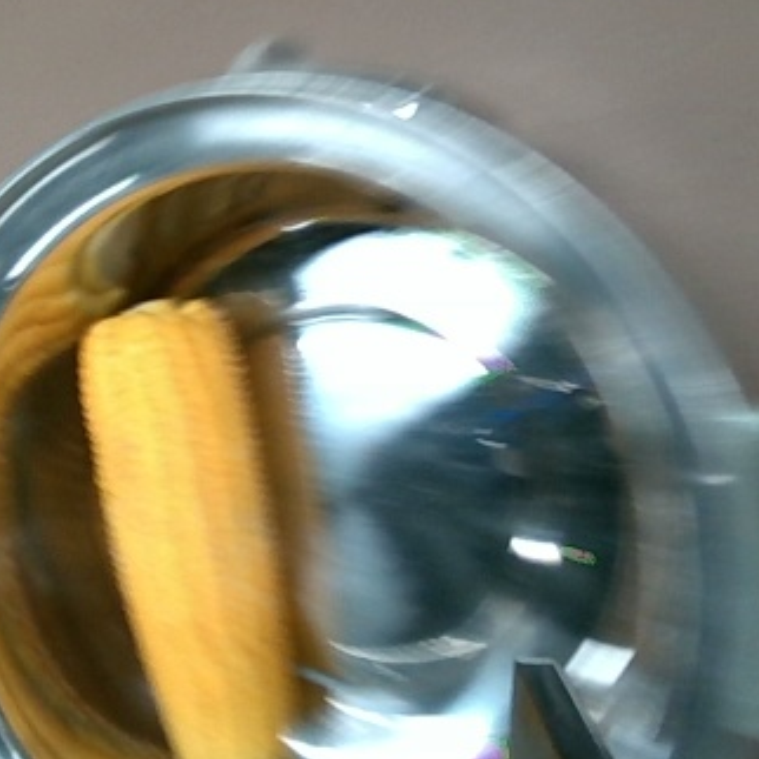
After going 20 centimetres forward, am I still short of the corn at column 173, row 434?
no
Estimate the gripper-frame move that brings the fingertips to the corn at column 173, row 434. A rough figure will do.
The gripper should go 0.03 metres to the left, 0.02 metres up and 0.12 metres forward.
